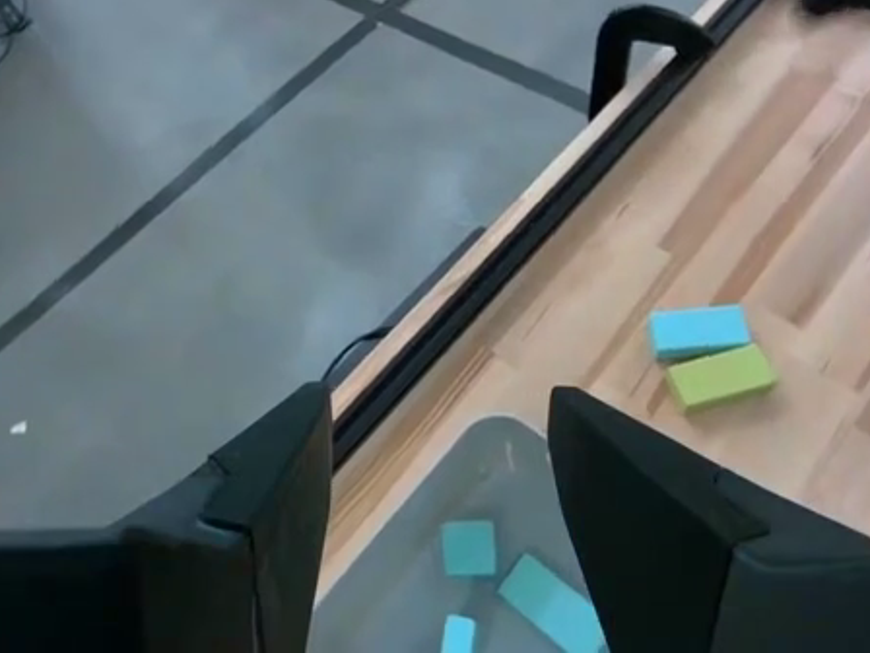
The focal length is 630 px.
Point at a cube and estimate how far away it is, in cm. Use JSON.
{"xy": [468, 547], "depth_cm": 36.7}
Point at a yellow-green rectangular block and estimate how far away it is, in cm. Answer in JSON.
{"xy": [733, 374], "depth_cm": 40.7}
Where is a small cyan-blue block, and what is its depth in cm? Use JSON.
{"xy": [465, 624], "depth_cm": 32.1}
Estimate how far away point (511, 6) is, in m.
2.00
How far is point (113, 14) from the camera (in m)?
2.43
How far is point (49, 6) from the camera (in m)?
2.54
